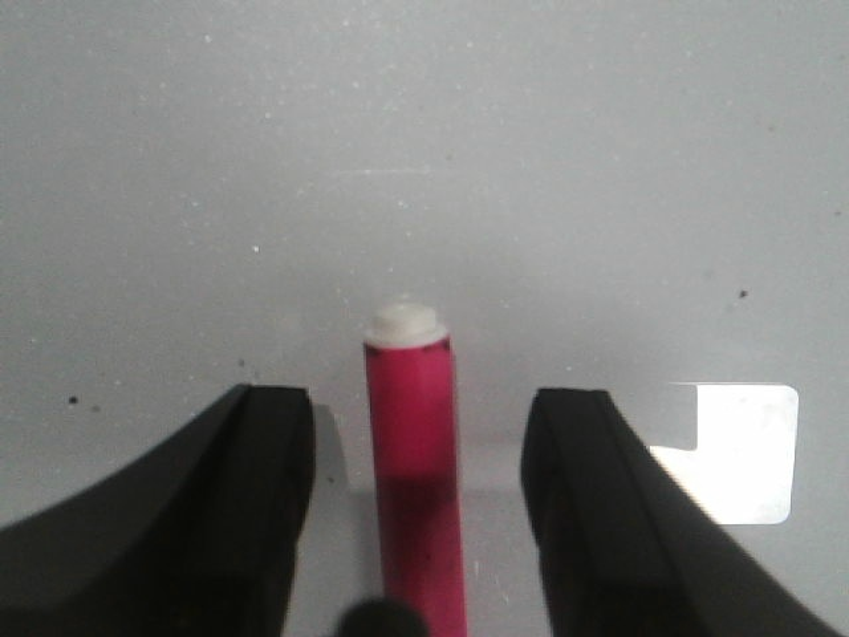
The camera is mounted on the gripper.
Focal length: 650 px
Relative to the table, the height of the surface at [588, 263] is 0.0 cm.
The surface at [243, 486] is 4.4 cm above the table.
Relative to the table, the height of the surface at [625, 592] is 5.9 cm.
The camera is 12.8 cm above the table.
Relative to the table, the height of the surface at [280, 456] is 3.7 cm.
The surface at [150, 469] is 4.7 cm above the table.
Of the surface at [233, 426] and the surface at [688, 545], the surface at [233, 426] is lower.
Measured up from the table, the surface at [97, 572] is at 6.7 cm.
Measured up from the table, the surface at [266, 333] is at 0.0 cm.
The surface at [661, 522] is 4.9 cm above the table.
